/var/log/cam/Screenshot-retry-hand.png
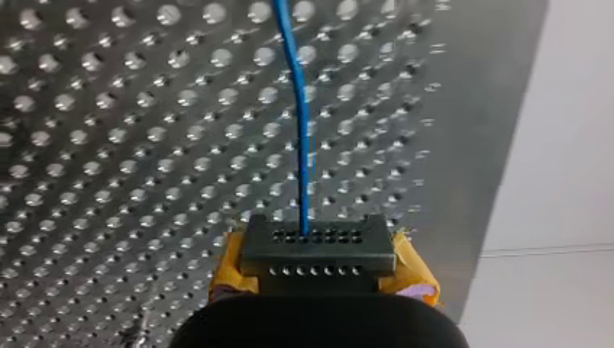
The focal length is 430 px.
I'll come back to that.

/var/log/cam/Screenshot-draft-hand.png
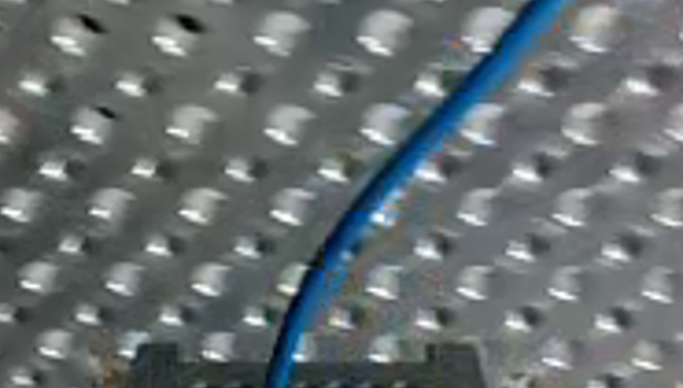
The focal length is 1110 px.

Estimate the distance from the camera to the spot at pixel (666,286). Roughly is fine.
roughly 252 mm
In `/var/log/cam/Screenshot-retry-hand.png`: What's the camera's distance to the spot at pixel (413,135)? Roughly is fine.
roughly 239 mm
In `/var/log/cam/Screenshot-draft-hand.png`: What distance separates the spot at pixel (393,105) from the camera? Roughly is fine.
roughly 228 mm
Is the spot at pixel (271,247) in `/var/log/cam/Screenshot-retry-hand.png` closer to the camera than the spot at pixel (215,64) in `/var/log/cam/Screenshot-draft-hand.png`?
yes
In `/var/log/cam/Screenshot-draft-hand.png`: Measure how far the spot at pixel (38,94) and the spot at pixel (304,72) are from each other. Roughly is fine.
roughly 55 mm
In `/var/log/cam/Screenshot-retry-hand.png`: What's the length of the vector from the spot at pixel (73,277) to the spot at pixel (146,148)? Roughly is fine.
roughly 123 mm
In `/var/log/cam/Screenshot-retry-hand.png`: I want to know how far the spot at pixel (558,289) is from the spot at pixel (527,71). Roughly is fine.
roughly 830 mm
